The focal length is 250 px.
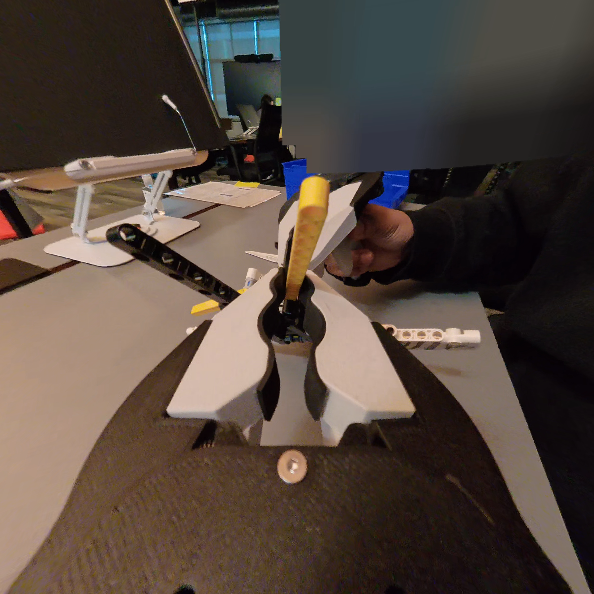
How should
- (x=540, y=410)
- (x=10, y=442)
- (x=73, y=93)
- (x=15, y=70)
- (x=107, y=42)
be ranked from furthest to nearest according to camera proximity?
(x=107, y=42), (x=73, y=93), (x=15, y=70), (x=540, y=410), (x=10, y=442)

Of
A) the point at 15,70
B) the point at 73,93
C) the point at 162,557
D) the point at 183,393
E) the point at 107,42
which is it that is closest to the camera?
the point at 162,557

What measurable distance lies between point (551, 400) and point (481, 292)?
0.22m

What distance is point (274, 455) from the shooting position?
0.171 feet

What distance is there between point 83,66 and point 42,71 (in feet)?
0.18

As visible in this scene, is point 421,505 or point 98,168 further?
point 98,168

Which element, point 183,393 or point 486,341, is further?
point 486,341

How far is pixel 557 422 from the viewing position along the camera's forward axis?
19.7 cm

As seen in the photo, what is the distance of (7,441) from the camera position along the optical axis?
0.18 meters

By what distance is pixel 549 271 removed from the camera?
225 millimetres

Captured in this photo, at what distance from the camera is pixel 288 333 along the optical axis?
162 millimetres

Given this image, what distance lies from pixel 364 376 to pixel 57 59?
1.612ft

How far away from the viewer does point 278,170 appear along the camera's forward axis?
281.1 centimetres

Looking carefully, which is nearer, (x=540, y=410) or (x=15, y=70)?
(x=540, y=410)

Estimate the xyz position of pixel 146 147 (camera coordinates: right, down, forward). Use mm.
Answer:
(-232, -231, 385)

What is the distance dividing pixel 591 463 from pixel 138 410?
0.907ft

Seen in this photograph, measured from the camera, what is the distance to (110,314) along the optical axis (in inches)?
11.56

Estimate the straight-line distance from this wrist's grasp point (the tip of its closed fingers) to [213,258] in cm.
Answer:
30.6

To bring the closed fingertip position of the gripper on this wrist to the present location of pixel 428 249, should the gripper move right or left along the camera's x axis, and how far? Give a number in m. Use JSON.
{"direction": "right", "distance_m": 0.155}

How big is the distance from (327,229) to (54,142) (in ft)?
1.16

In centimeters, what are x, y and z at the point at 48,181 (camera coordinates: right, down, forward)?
(-28.6, -13.3, 28.6)

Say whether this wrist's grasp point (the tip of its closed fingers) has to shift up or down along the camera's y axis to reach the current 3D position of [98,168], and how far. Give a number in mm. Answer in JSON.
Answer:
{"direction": "up", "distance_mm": 147}

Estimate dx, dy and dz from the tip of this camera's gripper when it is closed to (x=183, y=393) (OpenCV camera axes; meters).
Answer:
(-0.031, 0.041, -0.084)

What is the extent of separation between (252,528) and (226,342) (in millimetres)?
51

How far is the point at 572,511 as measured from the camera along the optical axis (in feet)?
0.54

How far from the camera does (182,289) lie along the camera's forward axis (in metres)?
0.34

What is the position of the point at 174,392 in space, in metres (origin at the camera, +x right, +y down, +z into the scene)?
(-0.034, 0.026, 0.068)
